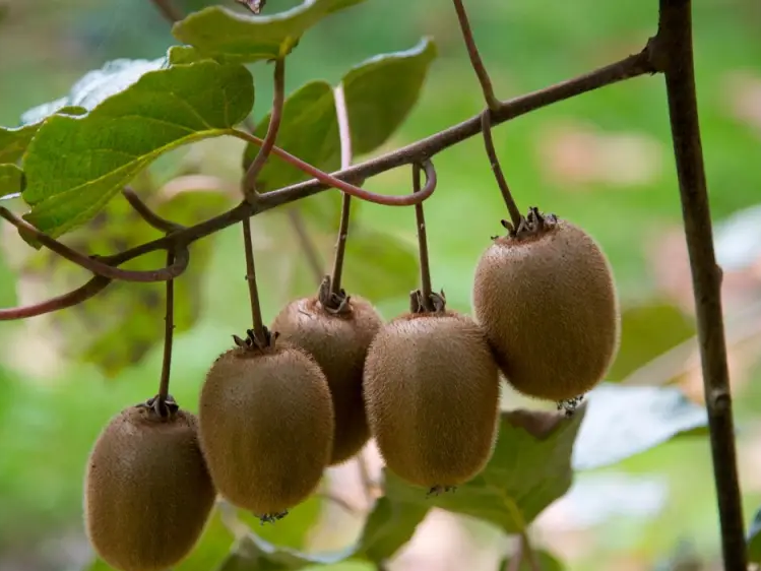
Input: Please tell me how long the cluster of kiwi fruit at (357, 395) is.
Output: Roughly 19.1 centimeters.
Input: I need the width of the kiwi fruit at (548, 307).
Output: About 4.7 centimeters.
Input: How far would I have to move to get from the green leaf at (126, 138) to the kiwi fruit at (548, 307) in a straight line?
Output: Approximately 14.9 centimeters.
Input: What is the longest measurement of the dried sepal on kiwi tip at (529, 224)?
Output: That's around 2.4 centimeters.
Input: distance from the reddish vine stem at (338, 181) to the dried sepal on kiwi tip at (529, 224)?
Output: Straight line: 7.3 centimeters.
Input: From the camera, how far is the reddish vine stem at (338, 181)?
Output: Estimated at 49.3 centimeters.
